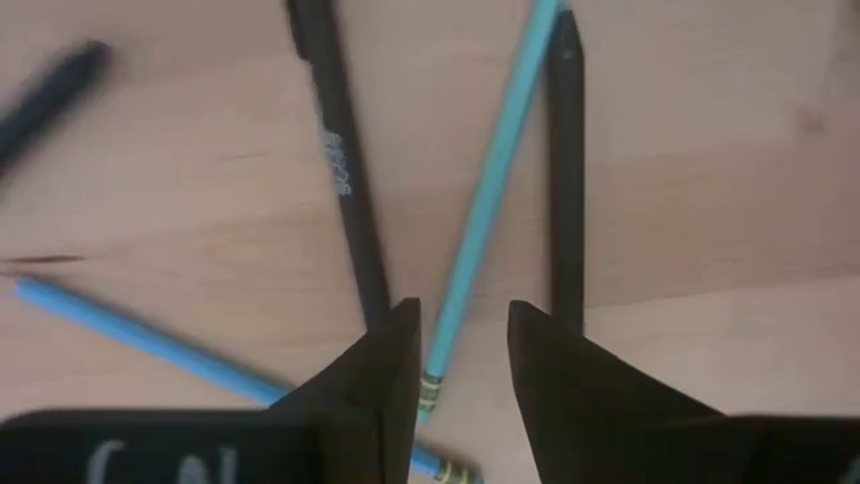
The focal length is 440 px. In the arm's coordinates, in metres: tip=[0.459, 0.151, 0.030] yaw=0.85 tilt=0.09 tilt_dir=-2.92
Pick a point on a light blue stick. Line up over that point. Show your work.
Light blue stick: pixel (34, 291)
Spot straight below the gripper: (467, 264)
Error right in the picture ≈ -0.150 m
Error up in the picture ≈ -0.012 m
Picture right, in the arm's axes = (cos(yaw), sin(yaw)) = (cos(0.85), sin(0.85)) = (0.660, 0.751)
Picture up, in the arm's axes = (-sin(yaw), cos(yaw)) = (-0.751, 0.660)
Move = error right × picture right + error up × picture up = -0.150 × (0.660, 0.751) + (-0.012) × (-0.751, 0.660) = (-0.090, -0.121) m
Target = tip + move = (0.459, 0.151) + (-0.090, -0.121) = (0.369, 0.030) m
Distance to move = √((-0.090)² + (-0.121)²) = 0.151 m
Lined up already (within 0.02 m)? 0.151 ≥ 0.02, so no
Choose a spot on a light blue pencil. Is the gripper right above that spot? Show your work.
Light blue pencil: pixel (493, 188)
Spot straight below the gripper: (467, 264)
Error right in the picture ≈ 0.008 m
Error up in the picture ≈ 0.024 m
Picture right, in the arm's axes = (cos(yaw), sin(yaw)) = (cos(0.85), sin(0.85)) = (0.660, 0.751)
Picture up, in the arm's axes = (-sin(yaw), cos(yaw)) = (-0.751, 0.660)
Move = error right × picture right + error up × picture up = 0.008 × (0.660, 0.751) + 0.024 × (-0.751, 0.660) = (-0.013, 0.022) m
Target = tip + move = (0.459, 0.151) + (-0.013, 0.022) = (0.446, 0.173) m
Distance to move = √((-0.013)² + 0.022²) = 0.026 m
Lined up (within 0.02 m)? 0.026 ≥ 0.02, so no
